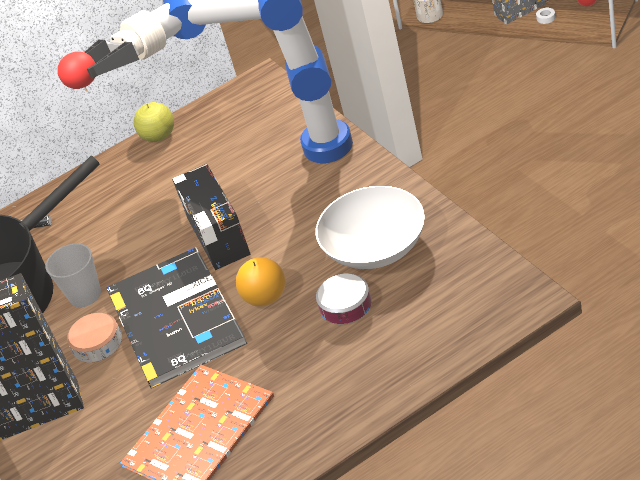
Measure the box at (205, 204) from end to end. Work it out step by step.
True size: about 18.1 cm
Opposite edges: (189, 171), (234, 261)
Apparent size = sqrt((234 - 189)^2 + (261 - 171)^2) = 101 px
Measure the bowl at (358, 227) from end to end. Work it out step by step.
True size: about 17.5 cm
Opposite edges: (316, 227), (422, 227)
Apparent size = 422 - 316 = 106 px
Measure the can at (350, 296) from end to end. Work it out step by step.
True size: about 8.3 cm
Opposite edges: (318, 306), (369, 291)
Apparent size = sqrt((369 - 318)^2 + (306 - 291)^2) = 53 px
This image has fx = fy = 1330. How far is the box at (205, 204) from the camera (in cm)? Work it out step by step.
Depth = focal length * true size / apparent size = 1330 * 18.1 / 101 = 238.3 cm
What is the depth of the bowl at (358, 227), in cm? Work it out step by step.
Depth = focal length * true size / apparent size = 1330 * 17.5 / 106 = 219.6 cm
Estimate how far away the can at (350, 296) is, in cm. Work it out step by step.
Depth = focal length * true size / apparent size = 1330 * 8.3 / 53 = 208.3 cm
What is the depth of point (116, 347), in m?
2.158
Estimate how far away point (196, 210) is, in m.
2.224
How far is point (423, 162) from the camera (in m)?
3.697
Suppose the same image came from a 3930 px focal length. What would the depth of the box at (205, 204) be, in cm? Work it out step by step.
Depth = focal length * true size / apparent size = 3930 * 18.1 / 101 = 704.3 cm
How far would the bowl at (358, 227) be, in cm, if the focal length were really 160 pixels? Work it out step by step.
Depth = focal length * true size / apparent size = 160 * 17.5 / 106 = 26.4 cm
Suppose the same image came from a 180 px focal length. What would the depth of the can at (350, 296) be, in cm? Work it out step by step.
Depth = focal length * true size / apparent size = 180 * 8.3 / 53 = 28.2 cm
